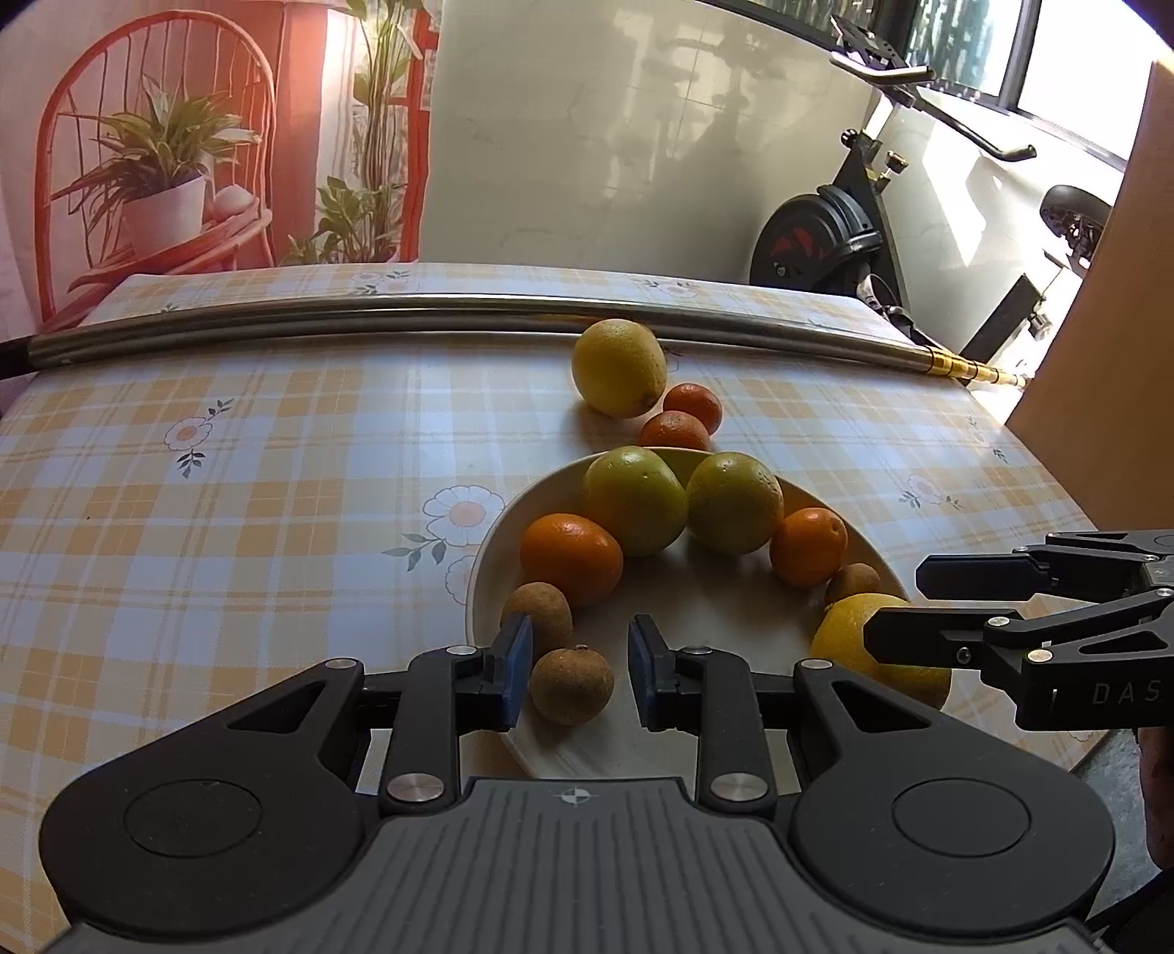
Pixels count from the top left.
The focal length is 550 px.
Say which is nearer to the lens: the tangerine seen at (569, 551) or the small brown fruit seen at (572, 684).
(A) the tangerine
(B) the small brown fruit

(B)

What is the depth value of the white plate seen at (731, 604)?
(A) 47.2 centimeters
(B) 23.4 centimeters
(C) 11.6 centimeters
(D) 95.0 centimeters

(B)

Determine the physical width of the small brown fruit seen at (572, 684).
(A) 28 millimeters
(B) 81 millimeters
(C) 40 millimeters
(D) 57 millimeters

(A)

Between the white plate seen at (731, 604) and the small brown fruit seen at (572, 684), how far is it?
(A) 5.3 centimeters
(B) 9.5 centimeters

(B)

